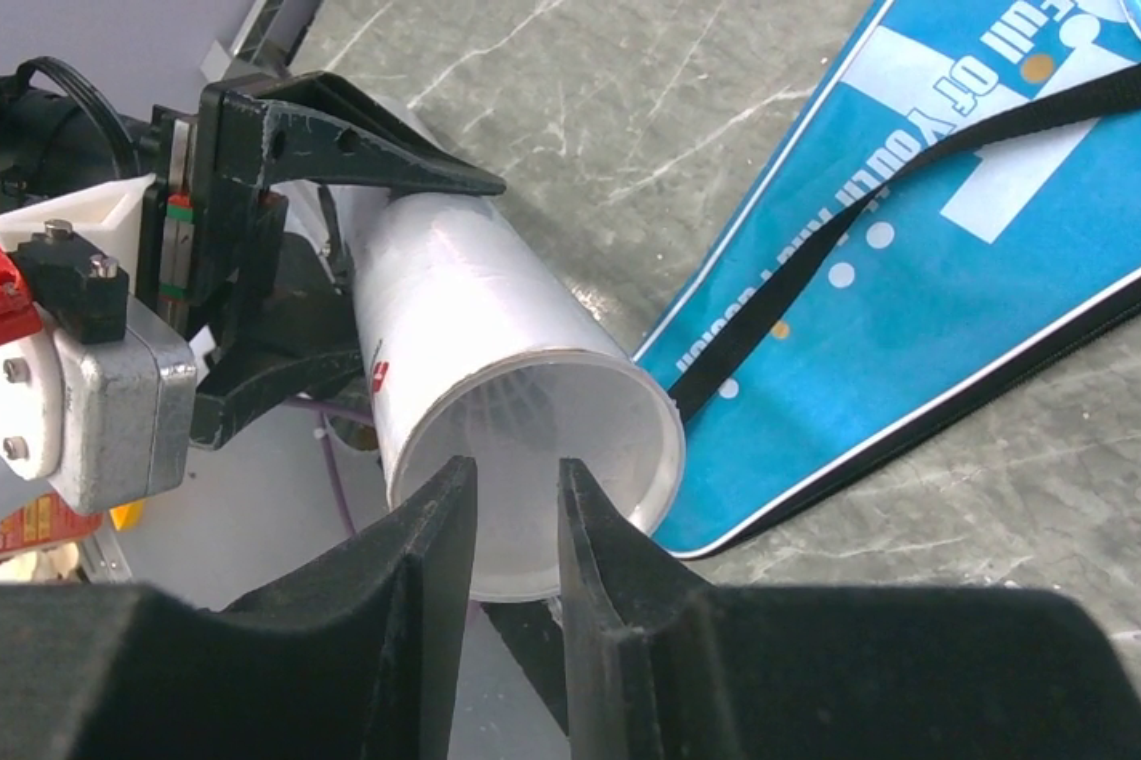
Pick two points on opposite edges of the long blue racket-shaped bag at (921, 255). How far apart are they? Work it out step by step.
Actual size: about 16.3 cm
Edge pixels: (821, 85), (1002, 391)
Apparent size = sqrt((1002 - 821)^2 + (391 - 85)^2) = 356 px
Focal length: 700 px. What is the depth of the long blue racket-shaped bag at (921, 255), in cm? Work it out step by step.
Distance = focal length * actual size / apparent size = 700 * 16.3 / 356 = 32.1 cm
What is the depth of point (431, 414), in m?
0.144
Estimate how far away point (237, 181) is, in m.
0.181
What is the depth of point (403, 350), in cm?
16.6
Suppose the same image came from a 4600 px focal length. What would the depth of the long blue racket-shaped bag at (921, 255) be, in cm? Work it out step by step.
Distance = focal length * actual size / apparent size = 4600 * 16.3 / 356 = 210.6 cm
